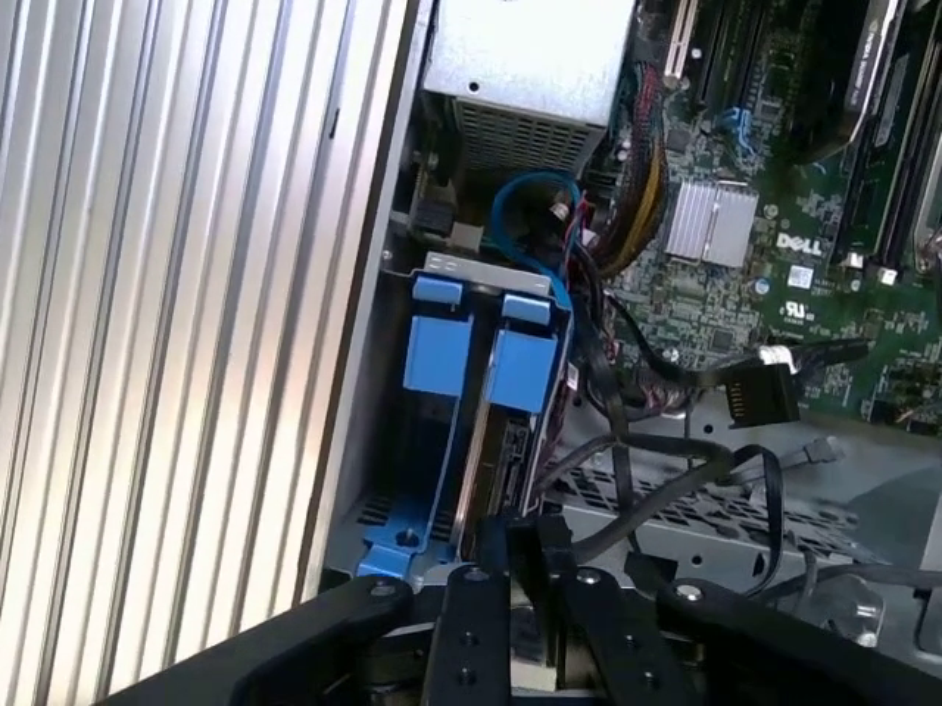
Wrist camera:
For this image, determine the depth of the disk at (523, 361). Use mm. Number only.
203

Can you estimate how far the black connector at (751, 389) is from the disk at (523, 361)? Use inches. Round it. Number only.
3

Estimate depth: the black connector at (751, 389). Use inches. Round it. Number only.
5

